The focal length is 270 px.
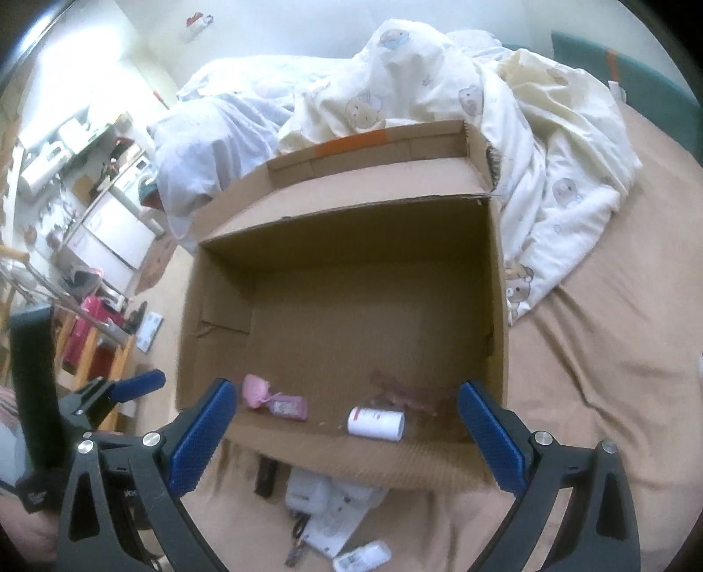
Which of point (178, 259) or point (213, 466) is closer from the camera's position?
point (213, 466)

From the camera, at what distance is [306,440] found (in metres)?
0.21

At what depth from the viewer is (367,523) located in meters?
0.18

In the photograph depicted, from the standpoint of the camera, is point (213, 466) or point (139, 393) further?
point (213, 466)

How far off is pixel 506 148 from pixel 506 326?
229 millimetres

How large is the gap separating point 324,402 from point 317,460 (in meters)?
0.10

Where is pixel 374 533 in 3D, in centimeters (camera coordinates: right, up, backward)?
(2.2, -20.3, -17.8)

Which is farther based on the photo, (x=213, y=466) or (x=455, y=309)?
(x=213, y=466)

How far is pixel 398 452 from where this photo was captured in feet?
0.62

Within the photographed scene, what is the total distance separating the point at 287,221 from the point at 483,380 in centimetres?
21.3

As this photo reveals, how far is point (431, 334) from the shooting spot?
24.0 cm

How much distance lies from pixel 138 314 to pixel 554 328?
2217 mm

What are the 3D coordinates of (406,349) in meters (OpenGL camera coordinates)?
(0.053, -0.041, -0.247)

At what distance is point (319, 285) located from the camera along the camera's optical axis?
301mm

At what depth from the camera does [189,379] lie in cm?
23.7

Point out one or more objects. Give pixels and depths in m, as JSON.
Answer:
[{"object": "dark reddish wrapper", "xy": [404, 391], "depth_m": 0.236}]

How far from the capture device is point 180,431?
0.07 meters

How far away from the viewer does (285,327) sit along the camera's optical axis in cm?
30.6
